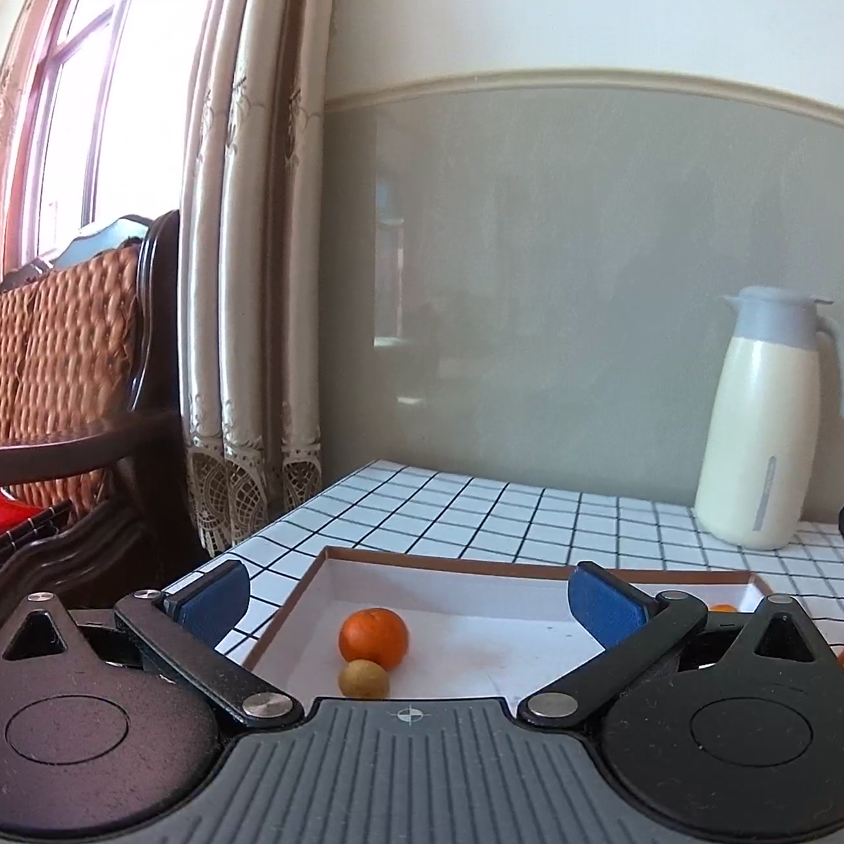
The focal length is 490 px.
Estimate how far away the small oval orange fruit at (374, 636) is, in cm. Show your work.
Physical size ≈ 4.1 cm
Opposite edges: (340, 629), (408, 644)
Apparent size = sqrt((408 - 340)^2 + (644 - 629)^2) = 70 px
Depth = focal length * physical size / apparent size = 490 * 4.1 / 70 = 28.7 cm
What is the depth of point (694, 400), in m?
0.528
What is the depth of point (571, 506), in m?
0.543
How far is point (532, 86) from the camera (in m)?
0.507
